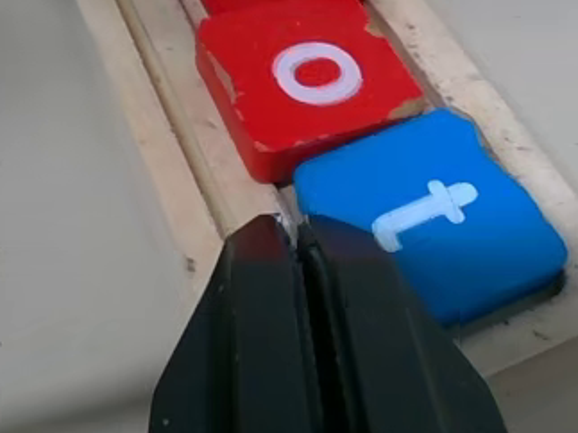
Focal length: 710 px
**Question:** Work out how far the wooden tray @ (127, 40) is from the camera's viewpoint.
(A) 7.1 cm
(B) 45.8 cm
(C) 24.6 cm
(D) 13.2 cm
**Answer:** (D) 13.2 cm

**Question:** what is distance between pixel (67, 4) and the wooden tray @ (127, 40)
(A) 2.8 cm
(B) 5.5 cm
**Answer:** (A) 2.8 cm

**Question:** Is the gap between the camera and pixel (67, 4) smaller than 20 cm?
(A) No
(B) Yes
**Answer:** (B) Yes

